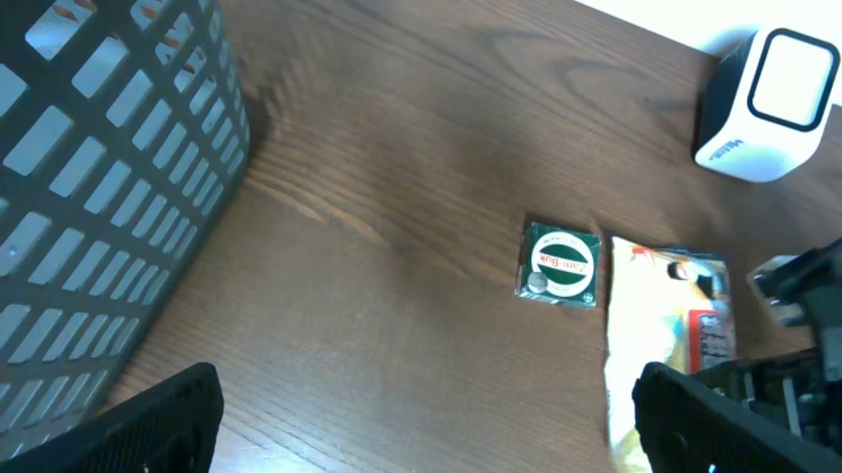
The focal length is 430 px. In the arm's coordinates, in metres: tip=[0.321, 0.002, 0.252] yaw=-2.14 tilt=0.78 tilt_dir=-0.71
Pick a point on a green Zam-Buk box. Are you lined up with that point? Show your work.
Green Zam-Buk box: at (559, 251)
Where the gripper would land, going straight down: (374, 378)
Error right in the image ~ 0.152 m
Error up in the image ~ 0.106 m
Image right, in the arm's axes = (cos(yaw), sin(yaw)) = (cos(-2.14), sin(-2.14)) = (-0.539, -0.842)
Image up, in the arm's axes = (-sin(yaw), cos(yaw)) = (0.842, -0.539)
Move = error right * image right + error up * image up = 0.152 * (-0.539, -0.842) + 0.106 * (0.842, -0.539) = (0.007, -0.185) m
Target = tip + move = (0.321, 0.002) + (0.007, -0.185) = (0.328, -0.183) m
Distance to move = sqrt(0.007**2 + (-0.185)**2) = 0.185 m
Lined up (within 0.02 m)? 0.185 >= 0.02, so no
